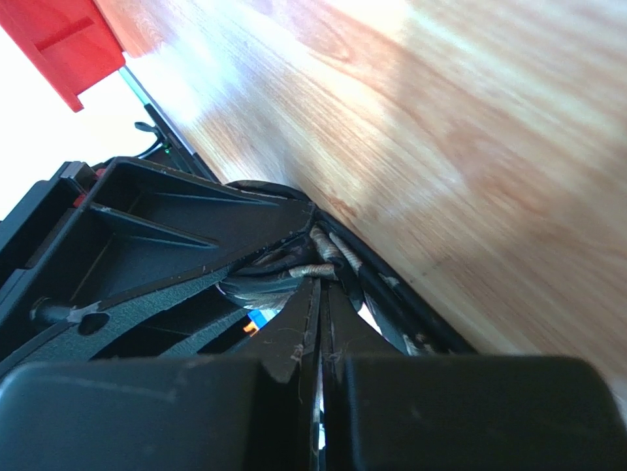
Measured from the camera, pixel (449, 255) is 88 millimeters away.
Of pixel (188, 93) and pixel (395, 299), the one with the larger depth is pixel (188, 93).
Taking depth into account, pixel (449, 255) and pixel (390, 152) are 25 millimeters apart.
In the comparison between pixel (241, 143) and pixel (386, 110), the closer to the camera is pixel (386, 110).
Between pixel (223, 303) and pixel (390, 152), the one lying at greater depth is pixel (223, 303).
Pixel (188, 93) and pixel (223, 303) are 148 millimeters apart.
